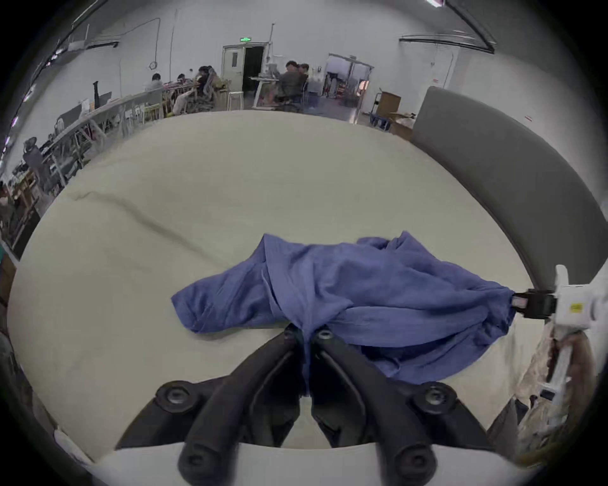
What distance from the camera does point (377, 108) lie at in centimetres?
402.7

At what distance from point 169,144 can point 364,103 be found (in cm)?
756.7

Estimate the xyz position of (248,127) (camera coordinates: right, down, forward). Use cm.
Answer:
(-22.6, -47.3, 61.3)

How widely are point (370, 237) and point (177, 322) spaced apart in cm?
29.7

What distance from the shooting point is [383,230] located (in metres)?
0.307

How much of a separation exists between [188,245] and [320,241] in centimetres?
19.1

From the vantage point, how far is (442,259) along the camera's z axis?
28.8cm

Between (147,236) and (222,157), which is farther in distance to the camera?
(222,157)

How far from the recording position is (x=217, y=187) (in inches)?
12.31

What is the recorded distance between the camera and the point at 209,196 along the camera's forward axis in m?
0.293

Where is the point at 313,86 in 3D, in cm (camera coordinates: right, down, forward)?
(31.6, -517.3, 447.3)

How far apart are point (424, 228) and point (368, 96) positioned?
24.997 feet

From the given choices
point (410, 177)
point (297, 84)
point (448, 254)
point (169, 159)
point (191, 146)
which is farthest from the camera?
point (297, 84)

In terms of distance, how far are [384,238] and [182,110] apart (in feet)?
16.356

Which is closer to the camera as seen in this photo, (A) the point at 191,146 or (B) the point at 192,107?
(A) the point at 191,146

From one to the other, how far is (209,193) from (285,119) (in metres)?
0.718

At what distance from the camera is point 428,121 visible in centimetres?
84.9

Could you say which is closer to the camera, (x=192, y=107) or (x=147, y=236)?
(x=147, y=236)

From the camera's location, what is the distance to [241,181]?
335 millimetres

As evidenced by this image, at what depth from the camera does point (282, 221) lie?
0.279m

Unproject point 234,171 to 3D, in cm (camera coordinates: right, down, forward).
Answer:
(-15.5, -16.0, 35.9)

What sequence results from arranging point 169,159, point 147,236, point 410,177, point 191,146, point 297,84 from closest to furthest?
point 147,236 < point 169,159 < point 191,146 < point 410,177 < point 297,84

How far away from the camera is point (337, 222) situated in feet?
0.980
